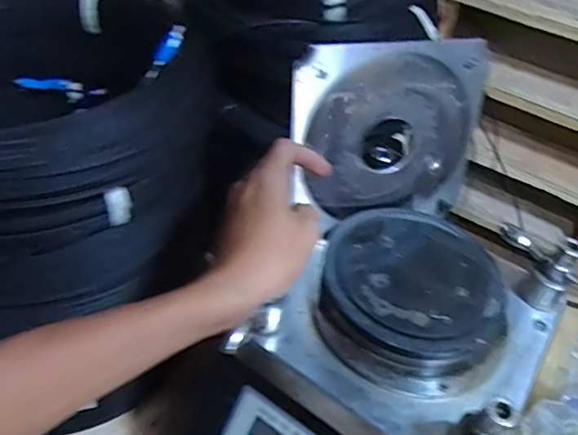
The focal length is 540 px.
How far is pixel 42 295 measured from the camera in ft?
1.405

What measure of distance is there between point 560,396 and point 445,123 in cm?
32.1

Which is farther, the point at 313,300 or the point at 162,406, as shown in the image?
the point at 162,406

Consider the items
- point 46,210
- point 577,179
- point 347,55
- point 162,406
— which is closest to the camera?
point 46,210

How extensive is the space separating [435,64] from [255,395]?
309 mm

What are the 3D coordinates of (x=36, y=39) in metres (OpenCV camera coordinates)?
(-0.277, -0.195, 0.588)

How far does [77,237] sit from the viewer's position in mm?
409

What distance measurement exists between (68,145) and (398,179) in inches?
11.14

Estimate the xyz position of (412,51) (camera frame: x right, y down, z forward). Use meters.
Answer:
(0.100, -0.134, 0.434)

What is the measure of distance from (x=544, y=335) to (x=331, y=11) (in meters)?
0.388

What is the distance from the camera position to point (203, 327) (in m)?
0.329

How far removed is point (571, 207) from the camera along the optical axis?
880 millimetres

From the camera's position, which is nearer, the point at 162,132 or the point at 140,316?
the point at 140,316

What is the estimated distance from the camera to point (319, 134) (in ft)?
1.445

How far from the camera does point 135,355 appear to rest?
1.008 ft

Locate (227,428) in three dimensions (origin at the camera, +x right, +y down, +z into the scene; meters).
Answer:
(-0.051, 0.176, 0.448)

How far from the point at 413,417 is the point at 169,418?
12.71 inches

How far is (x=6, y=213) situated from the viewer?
0.368 metres

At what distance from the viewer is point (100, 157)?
0.369 m

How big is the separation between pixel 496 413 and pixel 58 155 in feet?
1.040

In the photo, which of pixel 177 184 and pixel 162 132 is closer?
pixel 162 132

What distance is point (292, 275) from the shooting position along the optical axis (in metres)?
0.360

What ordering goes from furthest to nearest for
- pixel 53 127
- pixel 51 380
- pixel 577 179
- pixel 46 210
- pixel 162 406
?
1. pixel 577 179
2. pixel 162 406
3. pixel 46 210
4. pixel 53 127
5. pixel 51 380
